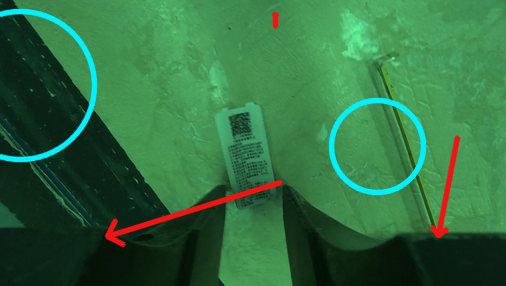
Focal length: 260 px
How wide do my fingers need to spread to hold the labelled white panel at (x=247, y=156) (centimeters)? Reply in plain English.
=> Side to side, the width of the labelled white panel at (x=247, y=156) is about 2.6 cm.
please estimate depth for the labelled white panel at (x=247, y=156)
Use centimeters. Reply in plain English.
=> The labelled white panel at (x=247, y=156) has a depth from the camera of 14.5 cm.
